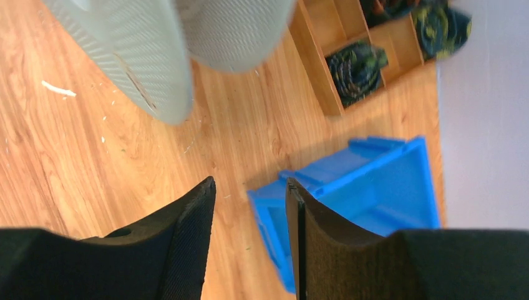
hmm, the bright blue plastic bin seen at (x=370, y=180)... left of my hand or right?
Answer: Right.
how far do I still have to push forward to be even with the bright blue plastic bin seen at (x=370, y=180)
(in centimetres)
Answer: Approximately 18.3 cm.
